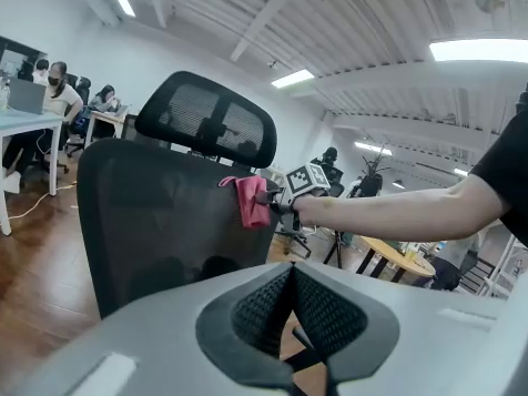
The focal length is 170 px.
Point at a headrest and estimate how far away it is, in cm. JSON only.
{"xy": [192, 111], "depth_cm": 31.2}
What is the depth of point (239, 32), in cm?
218.3
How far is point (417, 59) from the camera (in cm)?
150.7
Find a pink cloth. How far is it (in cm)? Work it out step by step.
Location: (254, 214)
Endpoints: (241, 178), (247, 228)
Size in pixels = √((247 − 241)² + (228 − 178)²) = 50 px
True size ≈ 12.8 cm
Distance = focal length × true size / size in pixels = 170 × 12.8 / 50 = 43.5 cm
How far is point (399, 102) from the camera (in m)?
2.645
